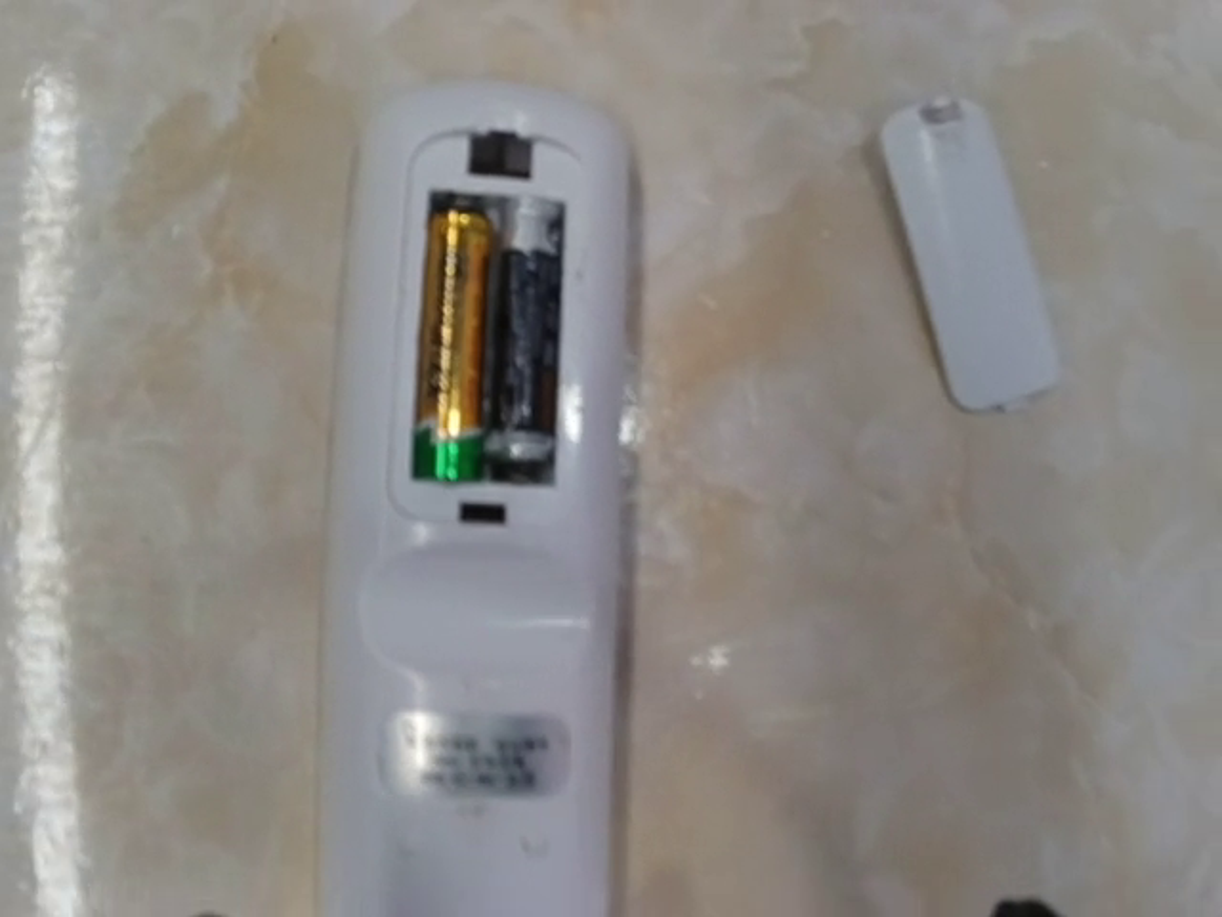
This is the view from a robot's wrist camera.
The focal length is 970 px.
**What is the distance between the camera and the dark battery at (527,323)?
a) 15 centimeters
b) 9 centimeters
c) 5 centimeters
d) 3 centimeters**
a

**How long is the gold battery at (447,444) in actual size?
a) 4 centimeters
b) 9 centimeters**
a

**If I'm looking through this camera, how far away is the gold battery at (447,444)?
a) 6 centimeters
b) 14 centimeters
c) 4 centimeters
d) 9 centimeters**
b

